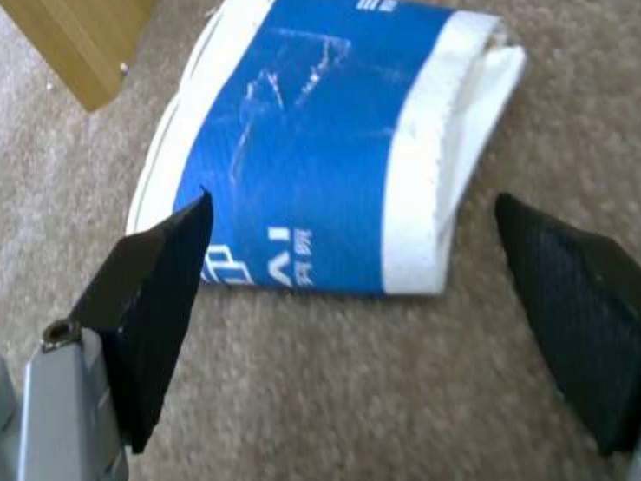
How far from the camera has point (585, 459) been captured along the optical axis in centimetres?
8.7

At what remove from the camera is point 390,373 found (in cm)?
11.0

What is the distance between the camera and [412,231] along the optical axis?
110mm

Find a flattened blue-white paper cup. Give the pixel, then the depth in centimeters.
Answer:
(317, 128), 13.1 centimeters

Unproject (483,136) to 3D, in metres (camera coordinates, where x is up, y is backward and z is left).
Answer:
(0.022, -0.116, -0.045)

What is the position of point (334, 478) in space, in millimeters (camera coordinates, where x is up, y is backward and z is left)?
(-44, -104, -3)

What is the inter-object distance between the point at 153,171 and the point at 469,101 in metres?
0.111

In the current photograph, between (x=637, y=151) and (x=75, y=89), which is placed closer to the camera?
(x=637, y=151)

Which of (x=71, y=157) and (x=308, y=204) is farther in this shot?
(x=71, y=157)

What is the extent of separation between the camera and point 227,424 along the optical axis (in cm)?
12.3

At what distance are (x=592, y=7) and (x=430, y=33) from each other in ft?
0.174

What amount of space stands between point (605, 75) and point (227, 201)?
0.117 metres

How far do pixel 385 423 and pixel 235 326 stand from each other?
2.22 inches

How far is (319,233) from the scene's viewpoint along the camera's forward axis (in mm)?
121

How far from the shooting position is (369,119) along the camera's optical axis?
12.4cm

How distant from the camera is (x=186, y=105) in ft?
0.536

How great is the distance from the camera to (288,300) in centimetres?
13.4

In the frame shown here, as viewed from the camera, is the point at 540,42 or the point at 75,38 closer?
the point at 540,42
